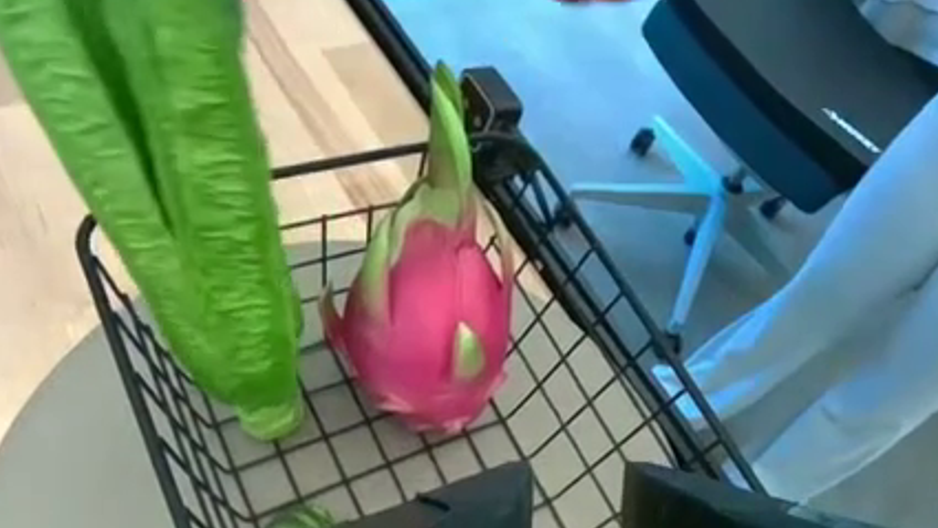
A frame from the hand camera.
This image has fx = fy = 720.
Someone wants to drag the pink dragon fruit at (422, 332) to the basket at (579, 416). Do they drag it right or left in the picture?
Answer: Right.
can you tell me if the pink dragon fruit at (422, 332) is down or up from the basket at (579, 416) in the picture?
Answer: Up.
